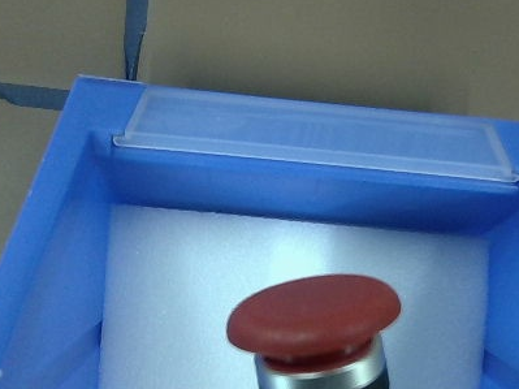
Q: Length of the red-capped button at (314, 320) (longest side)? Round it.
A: Around 4 cm, longest side.
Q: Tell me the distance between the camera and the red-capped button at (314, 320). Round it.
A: Looks like 14 cm.
